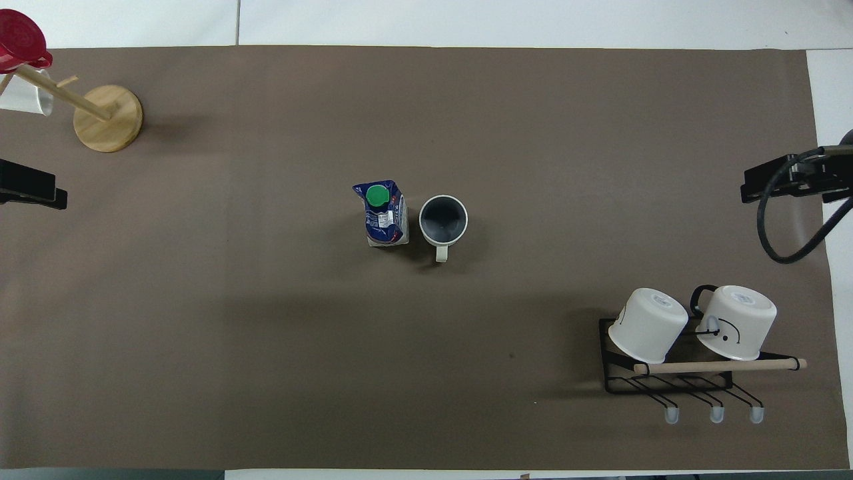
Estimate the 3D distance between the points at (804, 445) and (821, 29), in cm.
79.4
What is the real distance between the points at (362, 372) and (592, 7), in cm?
84.2
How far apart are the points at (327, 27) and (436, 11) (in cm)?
22.1
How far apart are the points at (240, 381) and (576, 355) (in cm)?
61.2
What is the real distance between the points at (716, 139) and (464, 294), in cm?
57.0
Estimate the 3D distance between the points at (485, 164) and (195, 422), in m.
0.706
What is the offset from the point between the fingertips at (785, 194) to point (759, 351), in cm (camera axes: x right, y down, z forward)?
10.4, 22.3, 18.3
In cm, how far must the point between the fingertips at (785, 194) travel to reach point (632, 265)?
34.4
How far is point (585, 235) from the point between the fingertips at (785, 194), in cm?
35.5
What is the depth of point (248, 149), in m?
0.877
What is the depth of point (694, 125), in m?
0.882
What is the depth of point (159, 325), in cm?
83.9
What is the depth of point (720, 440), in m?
0.816
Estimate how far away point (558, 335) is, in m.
0.839
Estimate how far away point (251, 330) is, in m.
0.841
